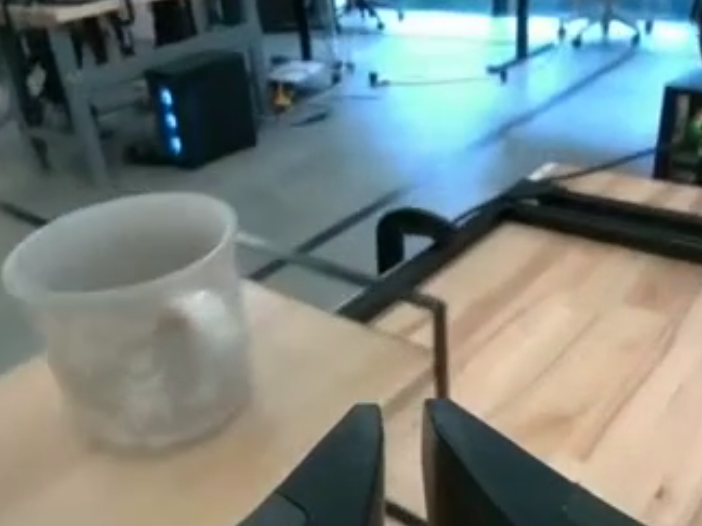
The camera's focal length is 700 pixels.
(1) Does the grey mug come in narrower than 0.2 m? (yes/no)
Solution: Yes
(2) To get the grey mug to the horizontal middle of the wrist-camera image, which way does it need to be moved sideways?
Solution: Right
